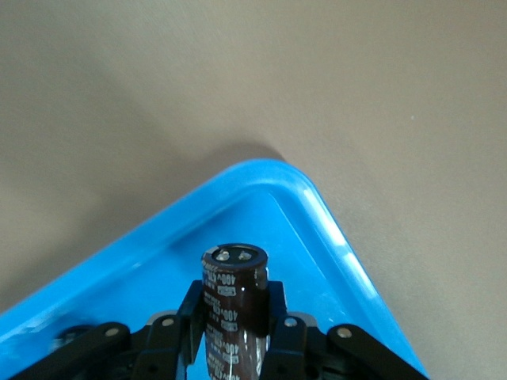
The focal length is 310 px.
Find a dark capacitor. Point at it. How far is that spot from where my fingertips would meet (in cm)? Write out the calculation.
Where the fingertips would meet: at (236, 309), depth ~ 16.4 cm
Dark capacitor: at (233, 305), depth ~ 12.7 cm
Forward = object depth - fingertip depth = 12.7 - 16.4 = -3.7 cm
Right of the fingertips ~ 0.1 cm
Down from the fingertips ~ -1.6 cm
Straight-line distance = sqrt(forward**2 + right**2 + down**2) = sqrt((-3.7)**2 + 0.1**2 + (-1.6)**2) = 4.0 cm
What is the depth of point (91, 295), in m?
0.207
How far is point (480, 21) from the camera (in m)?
0.189
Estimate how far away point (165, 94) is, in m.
0.185
